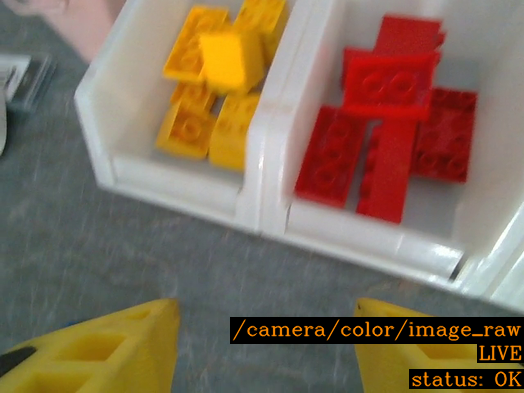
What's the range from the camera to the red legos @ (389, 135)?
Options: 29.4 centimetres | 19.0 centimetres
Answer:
19.0 centimetres
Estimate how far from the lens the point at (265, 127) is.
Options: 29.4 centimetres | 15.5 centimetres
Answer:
15.5 centimetres
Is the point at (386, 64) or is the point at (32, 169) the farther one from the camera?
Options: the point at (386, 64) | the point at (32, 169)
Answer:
the point at (32, 169)
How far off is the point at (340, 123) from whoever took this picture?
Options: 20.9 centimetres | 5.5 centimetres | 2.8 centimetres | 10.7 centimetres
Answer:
20.9 centimetres
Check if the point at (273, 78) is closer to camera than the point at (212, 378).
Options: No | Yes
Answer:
Yes
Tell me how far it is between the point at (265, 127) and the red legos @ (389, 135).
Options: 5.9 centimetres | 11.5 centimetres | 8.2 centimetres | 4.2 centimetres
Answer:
8.2 centimetres
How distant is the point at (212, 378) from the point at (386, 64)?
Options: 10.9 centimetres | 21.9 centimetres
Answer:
21.9 centimetres
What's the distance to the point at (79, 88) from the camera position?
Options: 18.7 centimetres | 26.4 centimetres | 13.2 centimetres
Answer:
18.7 centimetres
